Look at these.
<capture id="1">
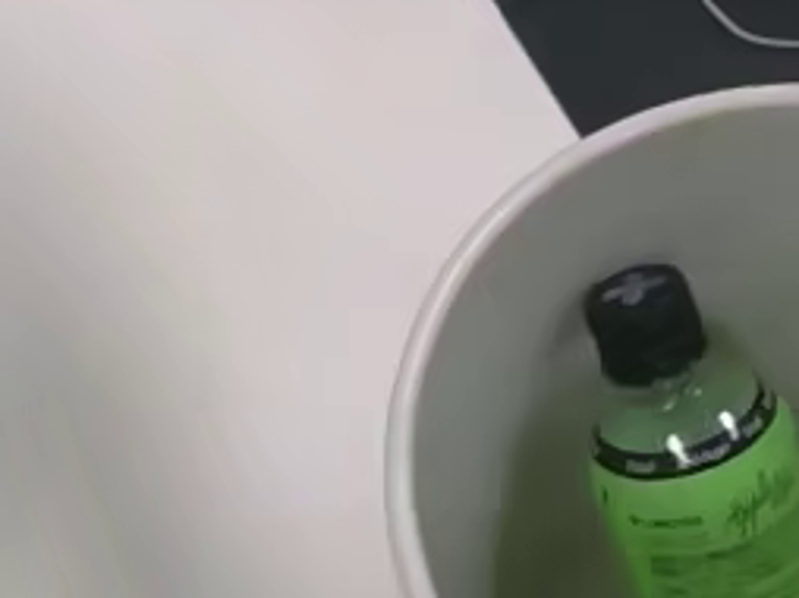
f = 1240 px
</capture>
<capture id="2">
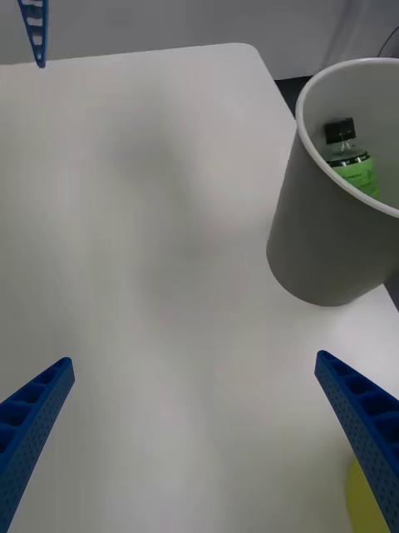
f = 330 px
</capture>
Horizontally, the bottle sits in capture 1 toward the right.
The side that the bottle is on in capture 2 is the right.
